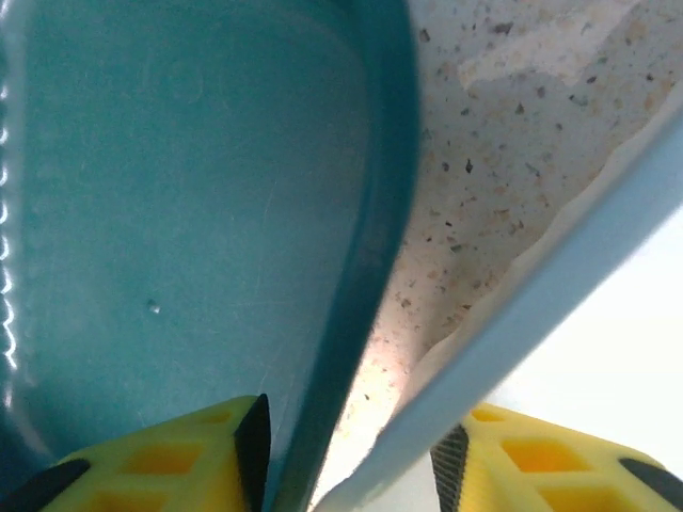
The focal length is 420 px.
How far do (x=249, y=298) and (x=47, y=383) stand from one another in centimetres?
10.4

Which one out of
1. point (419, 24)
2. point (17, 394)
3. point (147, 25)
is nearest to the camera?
point (419, 24)

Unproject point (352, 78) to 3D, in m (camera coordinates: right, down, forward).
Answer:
(0.002, -0.047, 0.108)

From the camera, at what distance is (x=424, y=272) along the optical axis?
115 millimetres

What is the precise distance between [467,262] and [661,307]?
46 mm

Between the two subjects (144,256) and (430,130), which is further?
(144,256)

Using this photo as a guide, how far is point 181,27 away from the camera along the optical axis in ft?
0.387

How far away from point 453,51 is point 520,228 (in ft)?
0.150

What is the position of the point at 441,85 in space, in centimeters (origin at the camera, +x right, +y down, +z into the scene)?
(2.4, -4.2, 10.1)

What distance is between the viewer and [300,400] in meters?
0.132

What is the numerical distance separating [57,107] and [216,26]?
6.6 cm

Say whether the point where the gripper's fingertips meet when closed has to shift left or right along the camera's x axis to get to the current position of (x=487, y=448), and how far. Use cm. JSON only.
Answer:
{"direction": "right", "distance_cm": 2.1}

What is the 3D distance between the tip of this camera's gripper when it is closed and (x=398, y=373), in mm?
36

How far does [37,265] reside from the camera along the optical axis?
0.156m

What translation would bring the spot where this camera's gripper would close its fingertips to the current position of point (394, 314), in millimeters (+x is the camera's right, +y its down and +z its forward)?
(13, -19, 28)

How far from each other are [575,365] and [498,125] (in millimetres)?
66

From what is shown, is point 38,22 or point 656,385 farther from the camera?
point 38,22

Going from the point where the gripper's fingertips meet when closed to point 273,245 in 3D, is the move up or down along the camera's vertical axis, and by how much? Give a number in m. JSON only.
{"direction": "up", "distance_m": 0.039}

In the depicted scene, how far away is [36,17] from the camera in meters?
0.133

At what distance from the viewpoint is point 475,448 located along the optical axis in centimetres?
6.5

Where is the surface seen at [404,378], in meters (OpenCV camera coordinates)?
(0.019, 0.035, 0.126)

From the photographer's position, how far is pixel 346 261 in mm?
119

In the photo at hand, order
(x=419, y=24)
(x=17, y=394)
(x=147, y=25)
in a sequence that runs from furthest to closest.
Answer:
(x=17, y=394)
(x=147, y=25)
(x=419, y=24)

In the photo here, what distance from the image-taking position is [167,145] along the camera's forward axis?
128 millimetres

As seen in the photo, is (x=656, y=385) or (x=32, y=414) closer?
(x=656, y=385)

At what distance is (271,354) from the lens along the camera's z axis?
5.20 inches

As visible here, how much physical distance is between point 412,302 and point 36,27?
0.485ft
